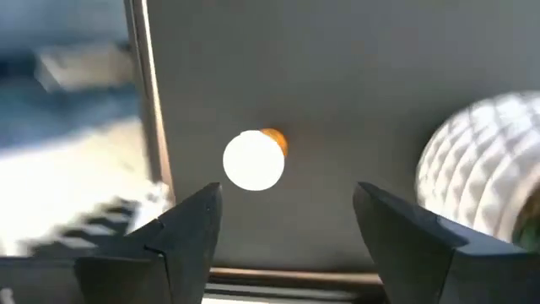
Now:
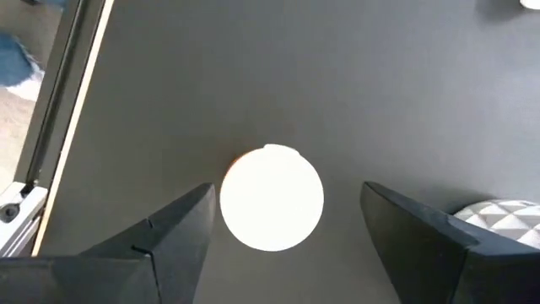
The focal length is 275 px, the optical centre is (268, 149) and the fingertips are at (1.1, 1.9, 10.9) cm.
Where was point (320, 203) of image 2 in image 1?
[280, 157]
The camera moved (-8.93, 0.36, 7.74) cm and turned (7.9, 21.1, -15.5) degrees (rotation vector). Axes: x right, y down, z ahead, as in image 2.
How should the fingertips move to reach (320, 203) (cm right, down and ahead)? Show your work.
Match in image 1: (280, 157)
Lens distortion: small
With the camera's turn undone = (280, 157) rotated by (-7.9, -21.1, 15.5) degrees = (168, 186)
Parallax in x = 168 - 320 = -152 px
Pixels from centre = 168 - 268 = -100 px
Depth = (focal length · move right - pixels from centre · move ahead) / parallax = (275 · (-8.93) - (-100) · 7.74) / (-152) = (-2455.75 - (-774)) / (-152) = -1681.75 / (-152) = 11.1 cm
Right of the camera = (x - centre x) · depth / focal length = (320 - 268) · 11.1 / 275 = 2.1 cm
Down from the camera = (y - centre y) · depth / focal length = (203 - 149) · 11.1 / 275 = 2.2 cm
From the fingertips = (right, down, depth) - fingertips = (2.1, 2.2, 11.1) - (1.1, 1.9, 10.9) = (1.0, 0.3, 0.2) cm
Between the fingers? yes
